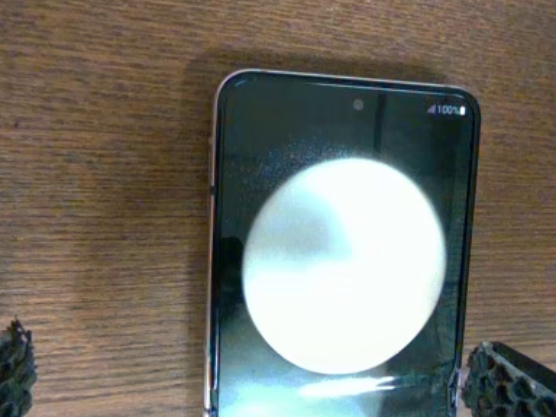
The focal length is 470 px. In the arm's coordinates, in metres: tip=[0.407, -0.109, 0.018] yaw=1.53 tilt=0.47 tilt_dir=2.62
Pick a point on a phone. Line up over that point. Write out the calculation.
Phone: at (343, 162)
Where the gripper would land: (234, 329)
Gap right in the picture ≈ 0.027 m
Gap up in the picture ≈ 0.042 m
Picture right, in the arm's axes = (cos(yaw), sin(yaw)) = (cos(1.53), sin(1.53)) = (0.041, 0.999)
Picture up, in the arm's axes = (-sin(yaw), cos(yaw)) = (-0.999, 0.041)
Move = gap right × picture right + gap up × picture up = 0.027 × (0.041, 0.999) + 0.042 × (-0.999, 0.041) = (-0.041, 0.029) m
New position = tip + move = (0.407, -0.109) + (-0.041, 0.029) = (0.366, -0.080) m
Distance to move = √((-0.041)² + 0.029²) = 0.050 m
Lined up already (within 0.02 m)? 0.050 ≥ 0.02, so no
